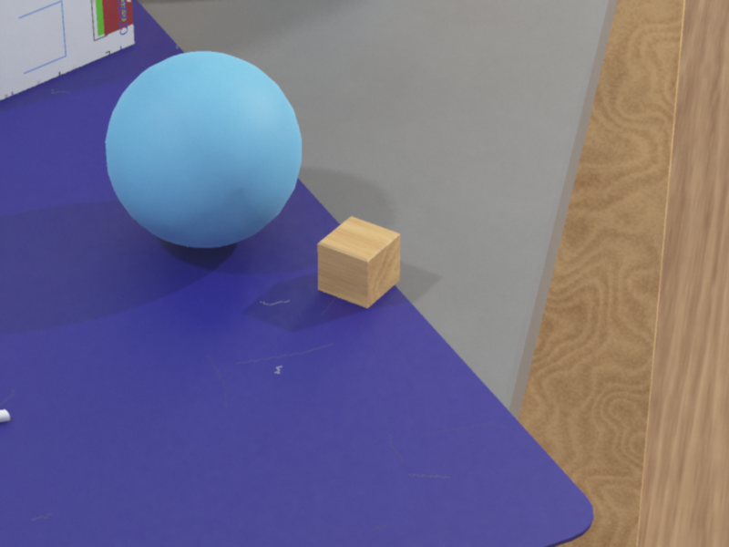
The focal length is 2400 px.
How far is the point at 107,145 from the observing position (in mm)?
807

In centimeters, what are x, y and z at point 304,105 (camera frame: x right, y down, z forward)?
(-2.3, -6.4, 91.2)

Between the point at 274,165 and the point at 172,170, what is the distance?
3.5 cm

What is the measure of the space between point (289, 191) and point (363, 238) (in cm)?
3.3

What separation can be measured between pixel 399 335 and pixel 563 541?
0.112 m

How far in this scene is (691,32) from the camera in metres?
2.412

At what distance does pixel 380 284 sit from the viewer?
800 mm

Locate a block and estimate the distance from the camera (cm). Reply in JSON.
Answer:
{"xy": [358, 262], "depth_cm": 78.9}

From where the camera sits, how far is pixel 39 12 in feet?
2.969

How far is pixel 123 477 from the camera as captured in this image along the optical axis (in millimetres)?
725

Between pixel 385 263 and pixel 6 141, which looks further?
pixel 6 141

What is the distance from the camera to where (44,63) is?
917 millimetres

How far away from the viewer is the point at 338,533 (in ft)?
2.310

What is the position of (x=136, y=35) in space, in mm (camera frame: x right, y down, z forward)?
(-91, -95, 954)

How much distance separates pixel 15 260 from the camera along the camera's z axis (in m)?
0.822

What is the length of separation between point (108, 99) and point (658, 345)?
1.118 m

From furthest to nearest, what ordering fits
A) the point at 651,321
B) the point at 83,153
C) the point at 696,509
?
the point at 696,509, the point at 651,321, the point at 83,153

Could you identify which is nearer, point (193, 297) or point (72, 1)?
point (193, 297)
